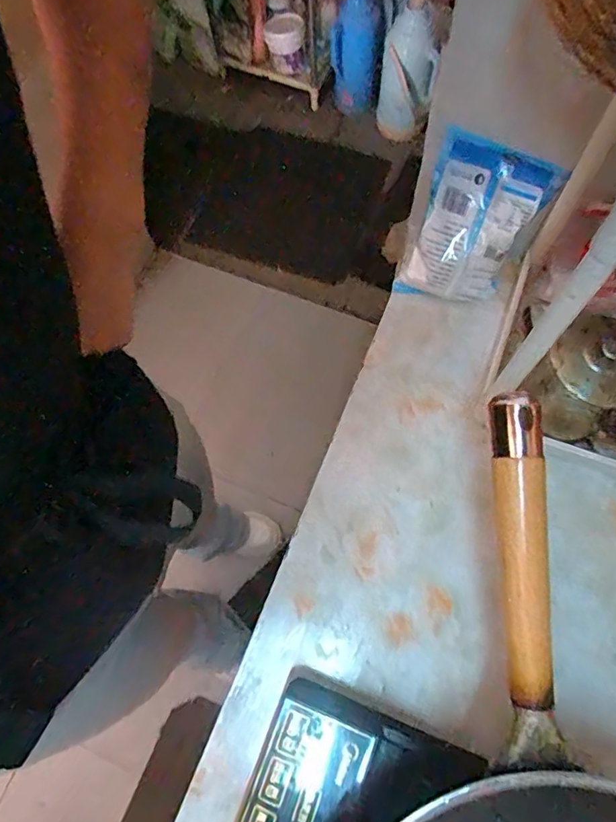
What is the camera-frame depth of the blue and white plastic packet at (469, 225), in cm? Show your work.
Edge pixels: (504, 145), (449, 300)
Physical size parallel to the image plane ≈ 16.4 cm
Size in pixels = √((504 − 449)² + (300 − 145)²) = 164 px
Focal length ≈ 530 px
Depth = focal length × physical size / size in pixels = 530 × 16.4 / 164 = 53.0 cm
